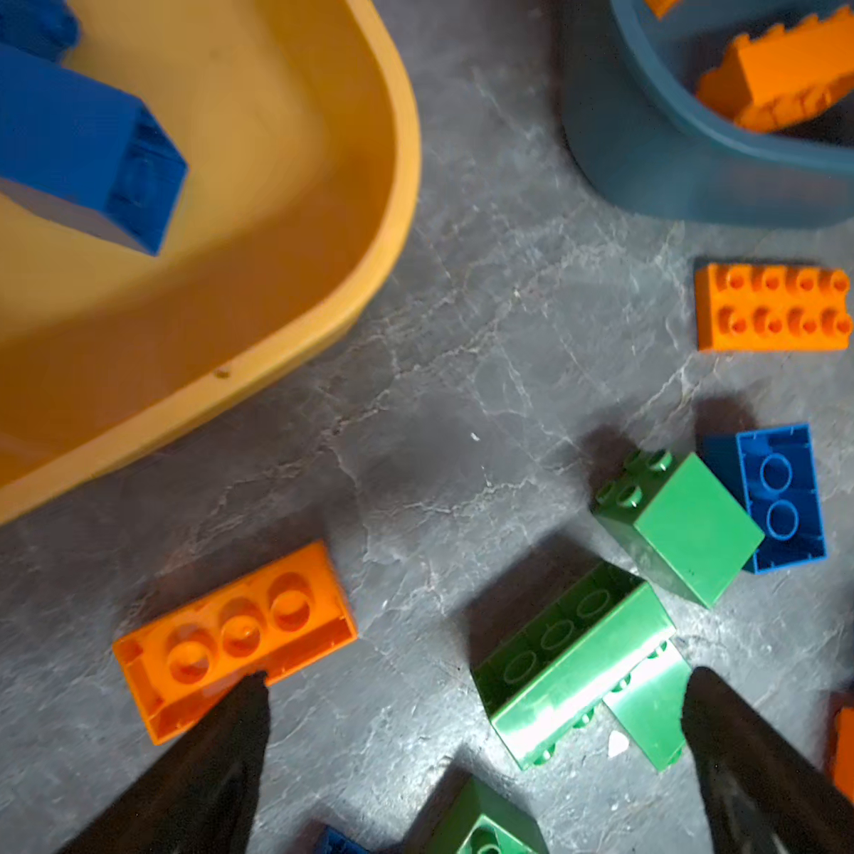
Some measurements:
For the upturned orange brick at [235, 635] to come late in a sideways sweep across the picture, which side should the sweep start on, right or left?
Right
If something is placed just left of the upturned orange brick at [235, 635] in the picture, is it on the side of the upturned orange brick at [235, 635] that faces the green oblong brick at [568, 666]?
No
